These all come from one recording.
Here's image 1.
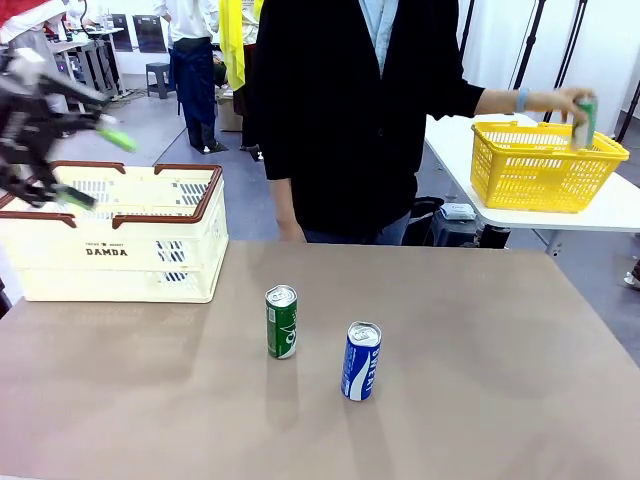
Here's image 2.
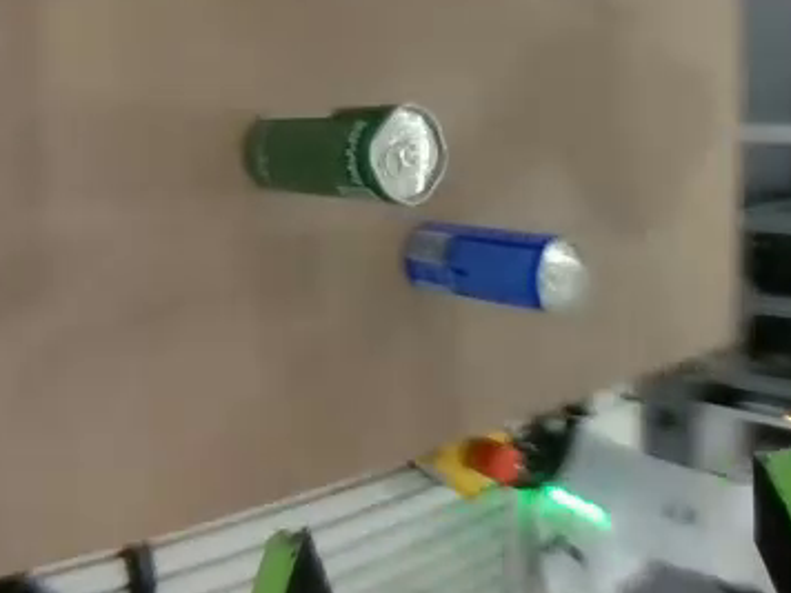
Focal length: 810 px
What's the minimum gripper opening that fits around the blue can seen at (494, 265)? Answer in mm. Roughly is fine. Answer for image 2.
51 mm
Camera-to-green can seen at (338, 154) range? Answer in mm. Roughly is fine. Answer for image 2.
429 mm
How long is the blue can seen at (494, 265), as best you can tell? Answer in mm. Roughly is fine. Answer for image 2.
142 mm
